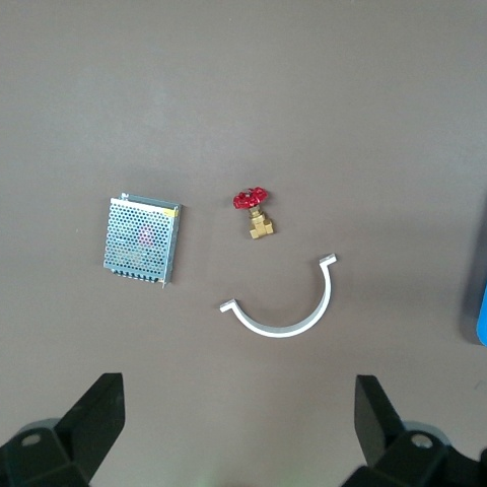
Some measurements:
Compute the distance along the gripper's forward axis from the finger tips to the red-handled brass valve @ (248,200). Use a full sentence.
The approach-axis offset between the TCP and the red-handled brass valve @ (248,200) is 41.9 centimeters.
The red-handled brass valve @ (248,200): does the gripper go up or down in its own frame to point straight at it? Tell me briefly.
It's up.
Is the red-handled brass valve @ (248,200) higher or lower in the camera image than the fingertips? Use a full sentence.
The red-handled brass valve @ (248,200) is higher in the camera image.
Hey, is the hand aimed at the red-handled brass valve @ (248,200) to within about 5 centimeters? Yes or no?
No.
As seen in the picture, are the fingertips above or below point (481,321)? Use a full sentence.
In the picture, the fingertips are below point (481,321).
